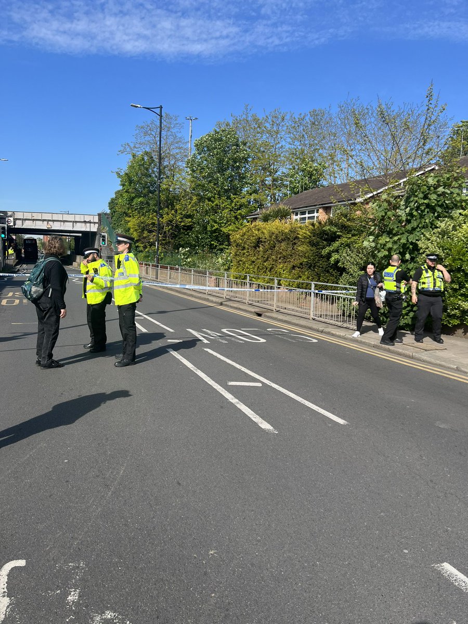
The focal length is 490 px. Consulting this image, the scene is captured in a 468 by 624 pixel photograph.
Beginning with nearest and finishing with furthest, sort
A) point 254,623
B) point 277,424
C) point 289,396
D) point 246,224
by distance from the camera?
point 254,623 < point 277,424 < point 289,396 < point 246,224

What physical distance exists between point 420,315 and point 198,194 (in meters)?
32.7

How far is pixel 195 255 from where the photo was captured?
38.7m

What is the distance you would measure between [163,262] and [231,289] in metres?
21.7

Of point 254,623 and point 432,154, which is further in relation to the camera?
point 432,154

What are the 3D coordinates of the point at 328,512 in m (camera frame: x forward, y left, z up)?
(3.52, -0.68, -1.44)

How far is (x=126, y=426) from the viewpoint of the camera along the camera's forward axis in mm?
5211

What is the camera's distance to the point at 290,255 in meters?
22.7

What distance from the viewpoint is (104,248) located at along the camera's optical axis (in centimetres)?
6656

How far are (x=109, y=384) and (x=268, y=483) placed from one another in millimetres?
3606

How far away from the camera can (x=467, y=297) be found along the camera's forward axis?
11.0 meters

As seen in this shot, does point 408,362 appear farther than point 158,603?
Yes

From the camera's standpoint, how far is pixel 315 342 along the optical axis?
11.4 m

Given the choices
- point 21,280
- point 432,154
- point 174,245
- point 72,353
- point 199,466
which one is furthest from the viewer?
point 174,245

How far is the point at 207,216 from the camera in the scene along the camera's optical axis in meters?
38.7

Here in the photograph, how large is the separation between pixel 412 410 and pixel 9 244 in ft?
161

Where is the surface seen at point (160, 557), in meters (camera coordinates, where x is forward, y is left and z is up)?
(2.96, 0.44, -1.48)

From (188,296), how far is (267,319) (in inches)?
368

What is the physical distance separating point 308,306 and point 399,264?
12.9 ft

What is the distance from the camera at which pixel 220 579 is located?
2.77 metres

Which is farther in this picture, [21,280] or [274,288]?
[21,280]

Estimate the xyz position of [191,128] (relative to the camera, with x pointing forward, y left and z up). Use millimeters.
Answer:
(71250, 6241, 26667)

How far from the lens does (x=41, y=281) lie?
7.71 metres
